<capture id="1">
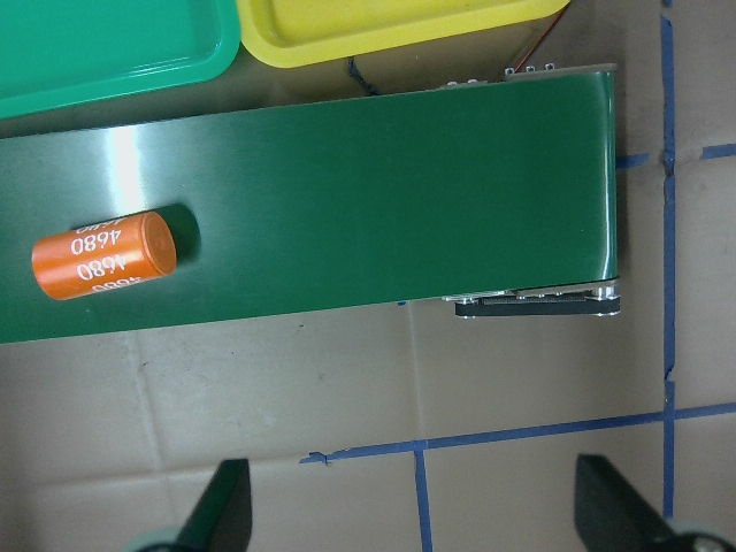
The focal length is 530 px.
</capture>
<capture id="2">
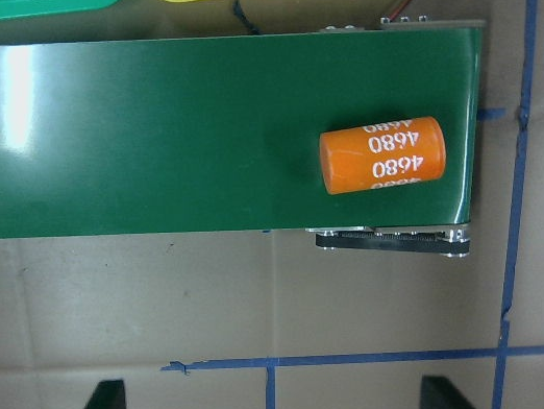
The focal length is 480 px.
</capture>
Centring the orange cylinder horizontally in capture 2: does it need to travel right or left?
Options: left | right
left

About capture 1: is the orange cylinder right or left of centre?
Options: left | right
left

